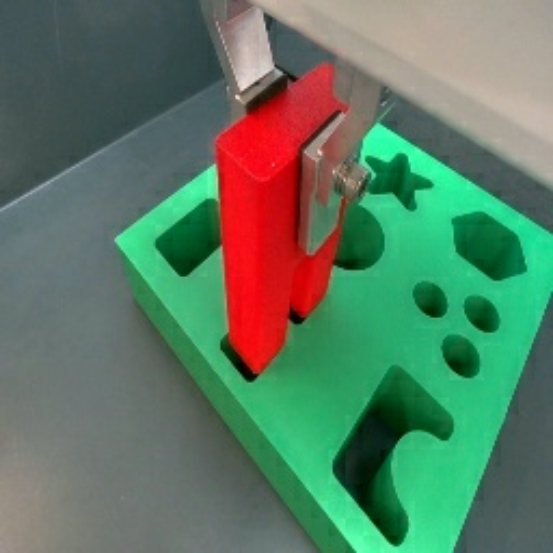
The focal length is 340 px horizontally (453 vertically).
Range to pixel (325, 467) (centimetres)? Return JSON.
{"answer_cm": 16.2}
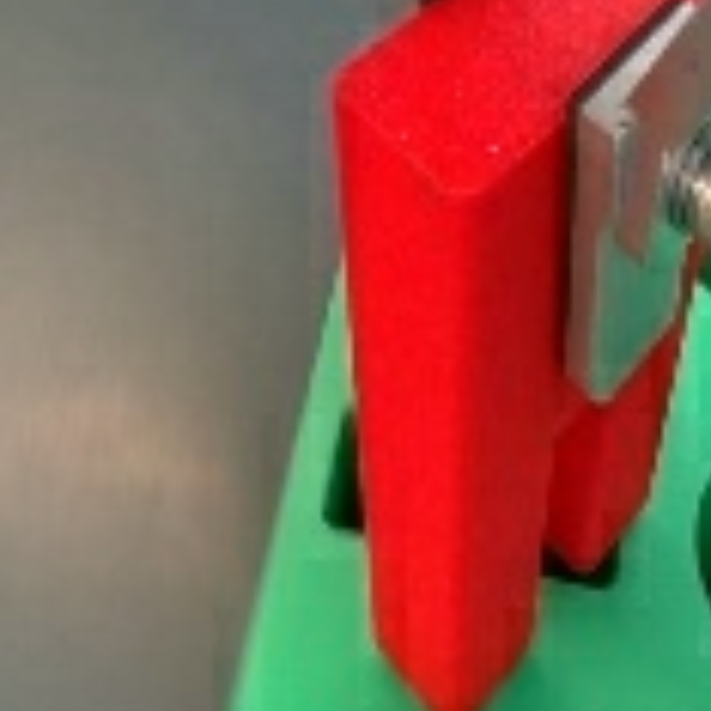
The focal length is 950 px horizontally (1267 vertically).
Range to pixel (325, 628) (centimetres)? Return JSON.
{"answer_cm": 19.8}
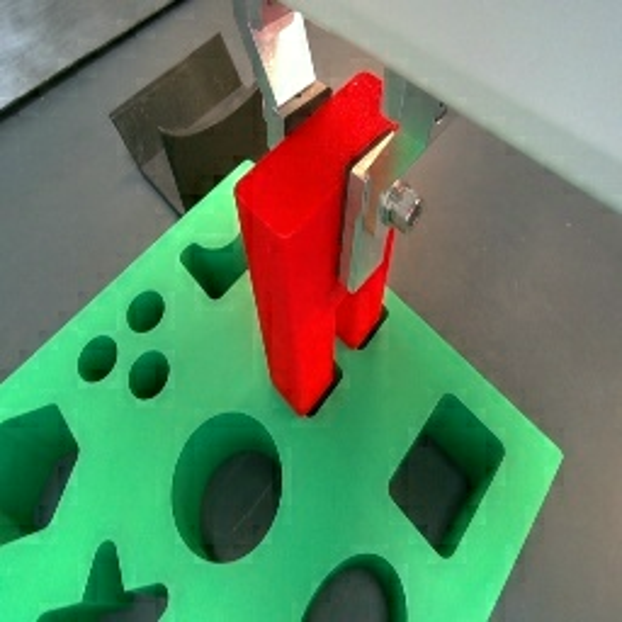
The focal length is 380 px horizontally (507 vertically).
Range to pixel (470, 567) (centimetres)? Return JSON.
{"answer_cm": 16.3}
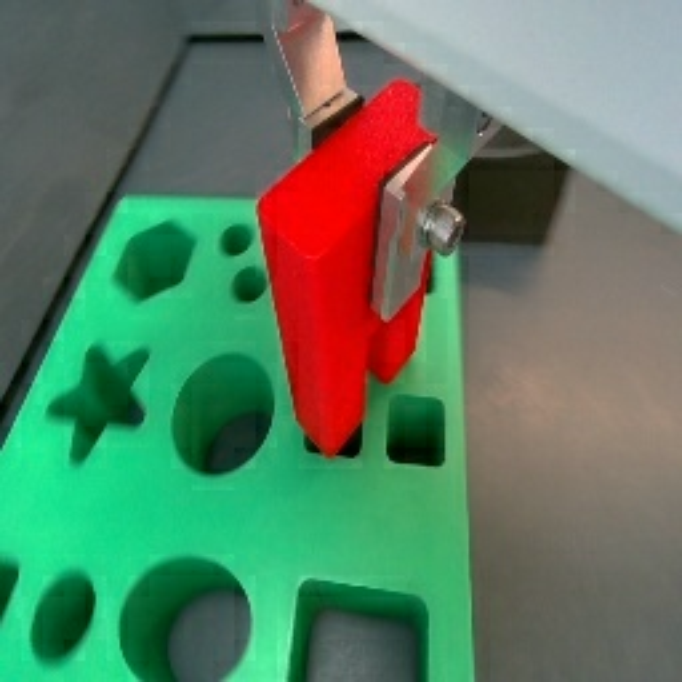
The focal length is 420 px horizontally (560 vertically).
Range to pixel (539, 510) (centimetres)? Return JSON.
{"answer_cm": 22.6}
